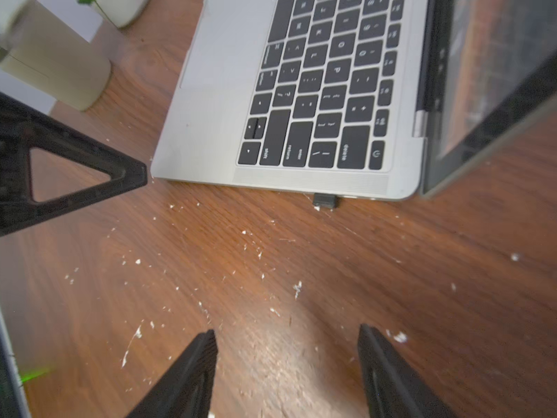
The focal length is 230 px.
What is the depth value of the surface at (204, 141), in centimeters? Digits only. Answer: 19.7
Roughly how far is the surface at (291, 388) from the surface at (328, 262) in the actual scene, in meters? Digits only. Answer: 0.068
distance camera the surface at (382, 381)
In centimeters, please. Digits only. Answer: 7.7
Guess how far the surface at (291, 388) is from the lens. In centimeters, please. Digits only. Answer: 13.0
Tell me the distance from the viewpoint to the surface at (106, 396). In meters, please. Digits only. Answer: 0.186
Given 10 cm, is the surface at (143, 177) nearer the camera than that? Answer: nope
